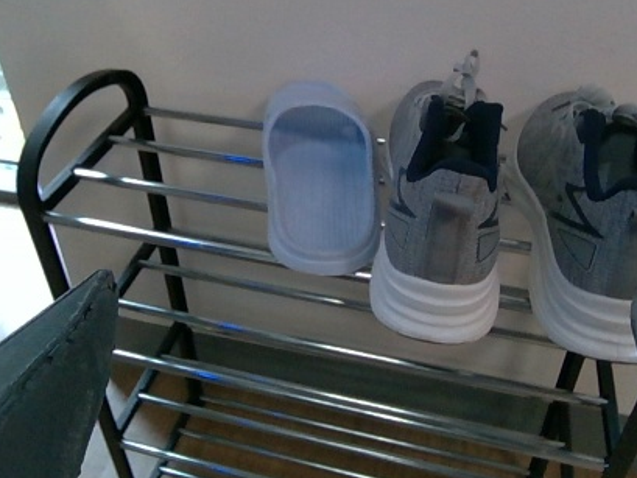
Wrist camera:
forward distance from the jaw tips along the tool axis to the grey sneaker seen at (439, 217) - 8.8 inches
lateral correction for the grey sneaker seen at (439, 217) - right by 2.4 inches
